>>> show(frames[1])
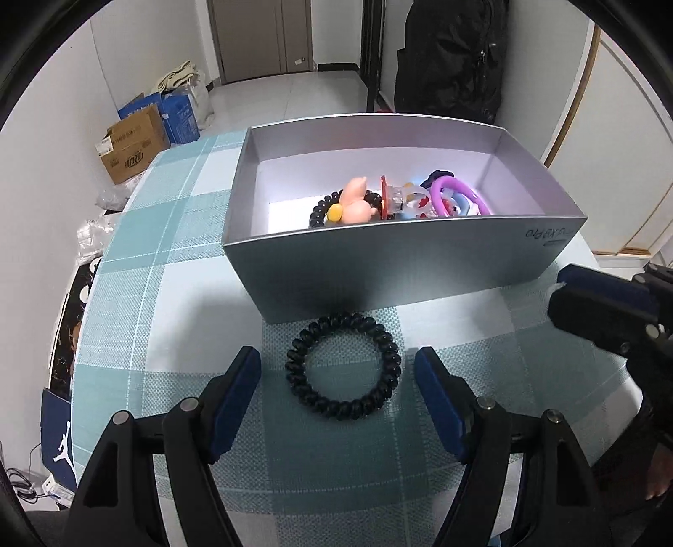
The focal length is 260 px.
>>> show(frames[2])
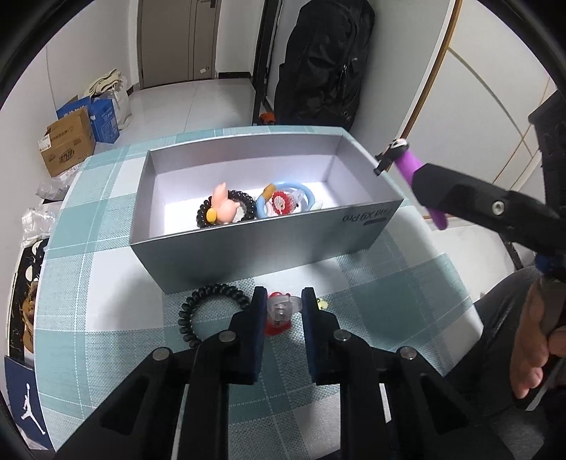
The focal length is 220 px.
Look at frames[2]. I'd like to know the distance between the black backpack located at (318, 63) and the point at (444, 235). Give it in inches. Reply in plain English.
The point at (444, 235) lies at a distance from the black backpack located at (318, 63) of about 39 inches.

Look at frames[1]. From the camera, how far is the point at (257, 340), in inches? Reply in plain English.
The point at (257, 340) is at a depth of 5 inches.

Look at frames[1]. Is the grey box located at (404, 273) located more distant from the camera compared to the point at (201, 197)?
No

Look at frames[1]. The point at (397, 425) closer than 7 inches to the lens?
Yes

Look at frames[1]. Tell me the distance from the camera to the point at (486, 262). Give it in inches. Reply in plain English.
Relative to the camera, the point at (486, 262) sits at a depth of 4 inches.

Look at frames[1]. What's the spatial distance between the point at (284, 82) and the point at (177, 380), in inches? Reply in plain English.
Measured in 3D, the distance from the point at (284, 82) to the point at (177, 380) is 87 inches.

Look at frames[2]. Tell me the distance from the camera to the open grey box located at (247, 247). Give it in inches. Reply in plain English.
Looking through the camera, the open grey box located at (247, 247) is about 5 inches away.

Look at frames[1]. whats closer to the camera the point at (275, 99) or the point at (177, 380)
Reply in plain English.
Comparing how far the point at (275, 99) and the point at (177, 380) are from the camera, the nearer is the point at (177, 380).

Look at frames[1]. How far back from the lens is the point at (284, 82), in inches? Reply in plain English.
The point at (284, 82) is at a depth of 60 inches.

